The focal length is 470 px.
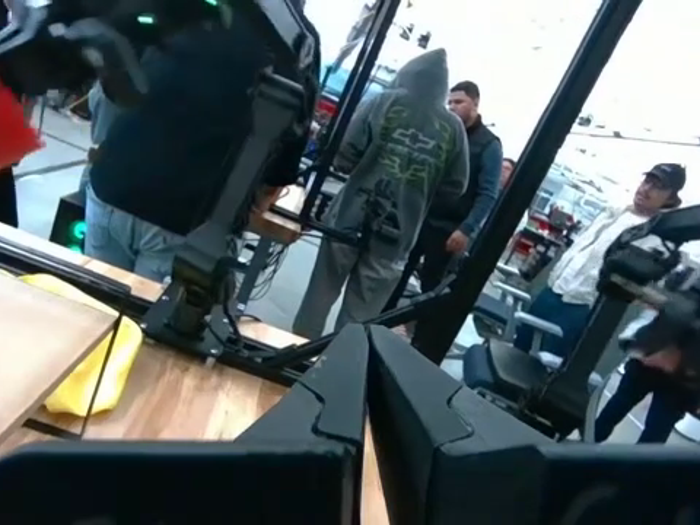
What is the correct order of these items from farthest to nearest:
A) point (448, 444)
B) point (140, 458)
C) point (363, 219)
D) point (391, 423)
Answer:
1. point (363, 219)
2. point (391, 423)
3. point (448, 444)
4. point (140, 458)

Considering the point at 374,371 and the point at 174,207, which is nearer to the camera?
the point at 374,371

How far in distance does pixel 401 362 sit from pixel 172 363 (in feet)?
2.159

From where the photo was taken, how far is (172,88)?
3.340 feet

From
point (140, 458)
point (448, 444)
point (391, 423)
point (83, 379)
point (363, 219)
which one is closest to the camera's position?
point (140, 458)

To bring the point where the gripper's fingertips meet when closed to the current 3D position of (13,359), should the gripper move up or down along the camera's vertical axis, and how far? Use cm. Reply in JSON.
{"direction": "down", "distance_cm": 5.3}

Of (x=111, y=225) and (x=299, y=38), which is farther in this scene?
(x=111, y=225)

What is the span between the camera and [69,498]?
0.109 ft

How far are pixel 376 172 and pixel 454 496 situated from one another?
1.631 meters

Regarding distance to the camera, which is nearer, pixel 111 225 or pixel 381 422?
pixel 381 422

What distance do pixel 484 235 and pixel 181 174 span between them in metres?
0.703

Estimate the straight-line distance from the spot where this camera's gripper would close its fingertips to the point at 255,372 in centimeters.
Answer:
67.0

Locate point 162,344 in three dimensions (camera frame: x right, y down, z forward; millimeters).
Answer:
(-284, 125, 700)

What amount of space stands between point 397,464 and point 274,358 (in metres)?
0.696

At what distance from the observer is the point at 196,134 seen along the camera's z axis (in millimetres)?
1043

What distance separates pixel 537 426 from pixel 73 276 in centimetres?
81.2

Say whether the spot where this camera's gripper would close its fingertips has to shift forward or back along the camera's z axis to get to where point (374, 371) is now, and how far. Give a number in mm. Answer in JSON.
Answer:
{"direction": "back", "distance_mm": 23}

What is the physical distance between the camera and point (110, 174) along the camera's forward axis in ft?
3.526

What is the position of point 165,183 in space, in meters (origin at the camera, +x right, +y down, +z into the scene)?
(-0.424, -0.182, 1.064)

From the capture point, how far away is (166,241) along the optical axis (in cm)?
111.6

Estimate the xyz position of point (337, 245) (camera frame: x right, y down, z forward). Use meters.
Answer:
(-0.047, -0.060, 1.703)

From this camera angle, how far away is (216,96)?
102.4cm

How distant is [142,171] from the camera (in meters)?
1.061

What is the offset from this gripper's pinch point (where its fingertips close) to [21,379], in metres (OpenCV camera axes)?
(-0.240, 0.064, 0.214)

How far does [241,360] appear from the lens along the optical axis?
0.733 meters

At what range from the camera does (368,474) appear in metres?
0.626

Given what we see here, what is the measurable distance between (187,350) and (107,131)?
2.113ft
